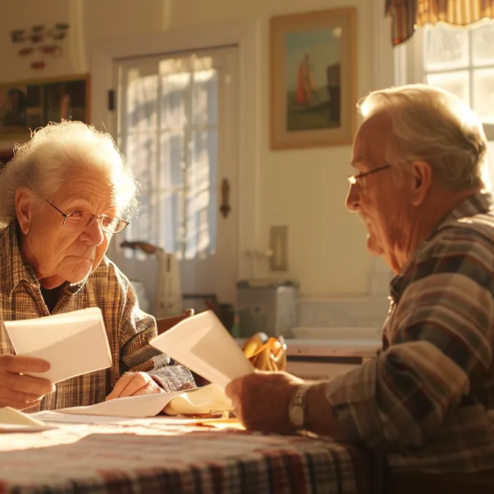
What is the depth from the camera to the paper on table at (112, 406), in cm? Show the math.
Edge pixels: (56, 410), (181, 395)
True size parallel to the image plane ≈ 19.2 cm
Size in pixels = √((181 − 56)² + (410 − 395)²) = 126 px
Focal length ≈ 1230 px
Distance from the camera = focal length × true size / size in pixels = 1230 × 19.2 / 126 = 187.4 cm
